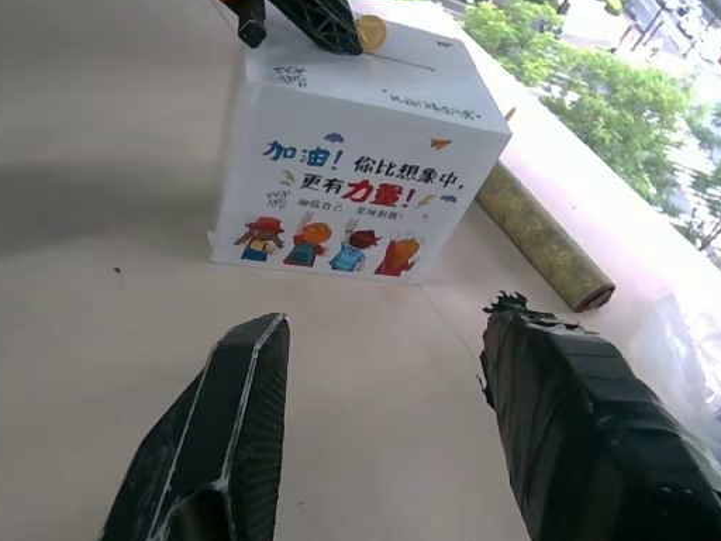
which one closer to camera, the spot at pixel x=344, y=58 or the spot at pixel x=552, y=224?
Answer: the spot at pixel x=344, y=58
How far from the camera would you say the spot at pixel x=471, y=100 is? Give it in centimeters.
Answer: 37.4 cm
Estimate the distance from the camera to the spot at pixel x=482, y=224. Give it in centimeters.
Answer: 53.2 cm
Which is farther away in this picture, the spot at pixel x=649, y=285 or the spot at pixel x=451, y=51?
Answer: the spot at pixel x=649, y=285
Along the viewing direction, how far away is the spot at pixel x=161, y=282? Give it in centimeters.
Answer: 36.7 cm
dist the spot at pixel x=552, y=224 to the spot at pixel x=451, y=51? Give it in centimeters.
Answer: 17.8 cm
